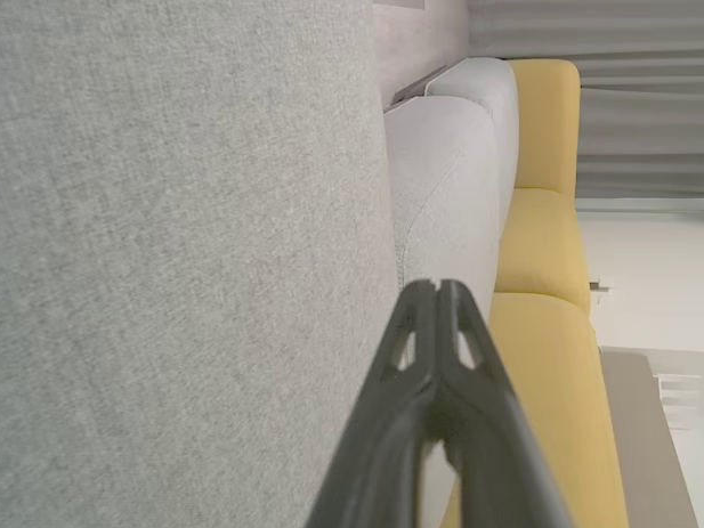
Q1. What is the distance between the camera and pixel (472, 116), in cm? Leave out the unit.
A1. 136.9

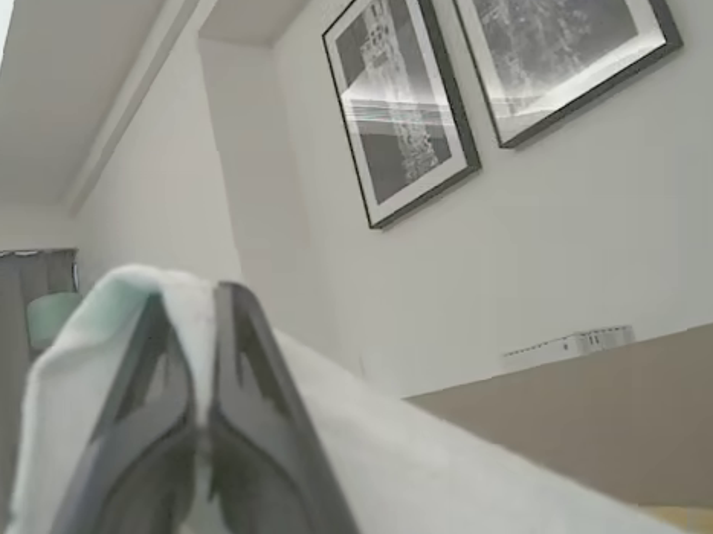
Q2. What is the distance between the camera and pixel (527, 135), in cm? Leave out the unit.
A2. 159.5

